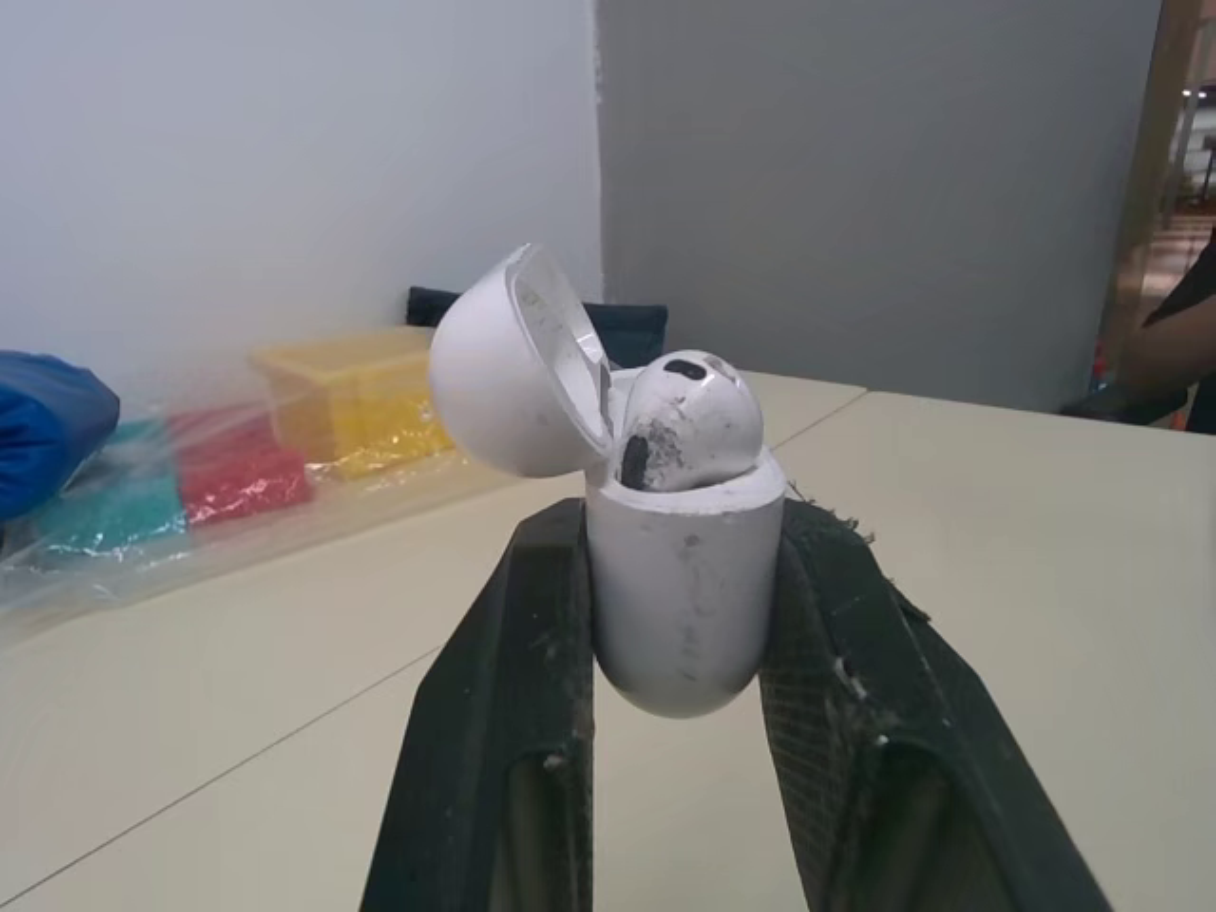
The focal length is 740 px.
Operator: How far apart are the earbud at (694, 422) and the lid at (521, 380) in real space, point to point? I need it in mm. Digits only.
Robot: 17
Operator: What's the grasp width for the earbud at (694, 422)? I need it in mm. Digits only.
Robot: 14
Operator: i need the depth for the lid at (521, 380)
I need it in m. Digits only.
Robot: 0.068
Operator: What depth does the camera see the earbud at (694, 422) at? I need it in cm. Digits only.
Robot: 7.1
